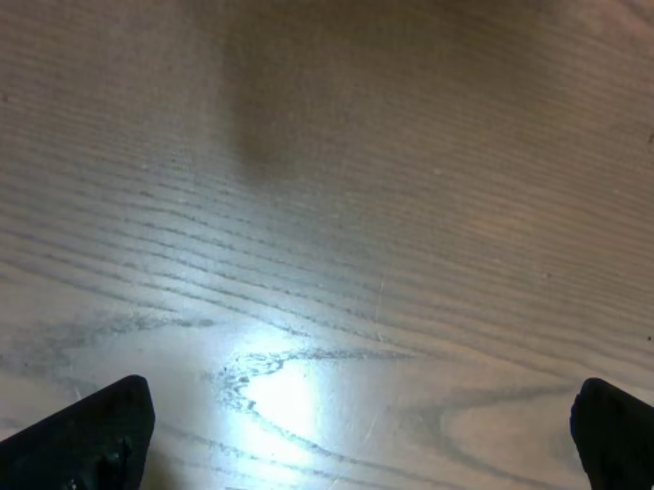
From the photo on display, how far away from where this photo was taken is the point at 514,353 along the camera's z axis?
0.811ft

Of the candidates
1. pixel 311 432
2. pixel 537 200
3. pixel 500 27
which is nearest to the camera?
pixel 500 27

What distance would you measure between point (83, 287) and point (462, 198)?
187 mm

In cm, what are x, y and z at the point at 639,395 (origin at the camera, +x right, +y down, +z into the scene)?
(19.9, 9.6, 26.5)

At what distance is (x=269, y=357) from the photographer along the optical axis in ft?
0.761

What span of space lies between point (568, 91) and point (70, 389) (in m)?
0.288

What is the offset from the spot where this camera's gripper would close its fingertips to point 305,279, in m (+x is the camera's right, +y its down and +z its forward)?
(-0.016, -0.017, 0.128)

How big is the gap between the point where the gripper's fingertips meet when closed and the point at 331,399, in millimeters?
156

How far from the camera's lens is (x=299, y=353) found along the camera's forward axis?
23.3 centimetres

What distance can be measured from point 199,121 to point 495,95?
0.455 ft

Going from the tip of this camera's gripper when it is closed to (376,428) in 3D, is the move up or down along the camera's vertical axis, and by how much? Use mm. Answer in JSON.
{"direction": "down", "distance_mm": 71}

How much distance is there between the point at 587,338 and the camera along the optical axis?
0.250 m

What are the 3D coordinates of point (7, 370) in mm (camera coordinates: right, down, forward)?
(-151, 60, 220)

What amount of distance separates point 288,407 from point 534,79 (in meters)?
0.211

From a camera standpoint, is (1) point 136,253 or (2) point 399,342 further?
(2) point 399,342

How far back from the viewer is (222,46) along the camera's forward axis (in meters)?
0.192

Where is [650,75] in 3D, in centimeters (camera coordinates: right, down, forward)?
(16.6, -8.7, 21.3)

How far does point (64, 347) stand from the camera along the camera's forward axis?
8.65 inches

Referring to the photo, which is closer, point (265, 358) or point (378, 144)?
point (378, 144)

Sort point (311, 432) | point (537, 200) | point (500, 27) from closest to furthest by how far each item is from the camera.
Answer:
point (500, 27), point (537, 200), point (311, 432)

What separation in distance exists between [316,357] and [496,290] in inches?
4.09

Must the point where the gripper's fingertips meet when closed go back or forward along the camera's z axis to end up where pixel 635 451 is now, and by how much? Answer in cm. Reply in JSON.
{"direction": "back", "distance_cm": 2.4}

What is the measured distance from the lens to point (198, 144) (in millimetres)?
201

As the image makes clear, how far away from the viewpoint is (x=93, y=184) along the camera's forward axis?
201 mm

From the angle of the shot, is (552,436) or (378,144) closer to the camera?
(378,144)

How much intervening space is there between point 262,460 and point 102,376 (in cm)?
9.5

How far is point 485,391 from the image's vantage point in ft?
0.826
